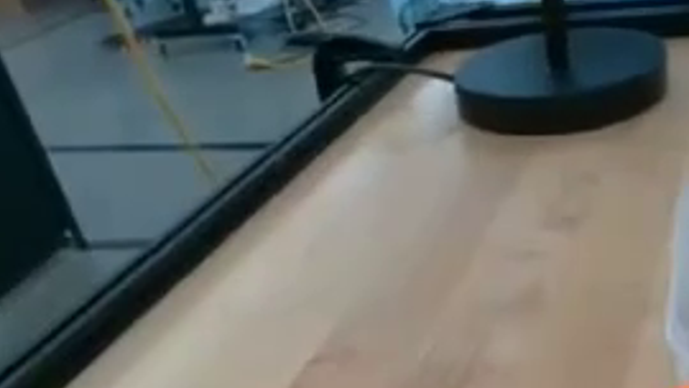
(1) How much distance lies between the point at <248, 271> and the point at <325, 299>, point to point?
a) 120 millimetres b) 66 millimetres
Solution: b
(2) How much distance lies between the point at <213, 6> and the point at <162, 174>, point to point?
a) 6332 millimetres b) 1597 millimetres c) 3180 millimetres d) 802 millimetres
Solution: b
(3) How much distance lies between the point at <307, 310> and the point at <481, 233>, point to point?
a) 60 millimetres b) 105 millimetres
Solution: b
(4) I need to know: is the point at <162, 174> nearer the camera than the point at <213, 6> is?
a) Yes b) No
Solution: a
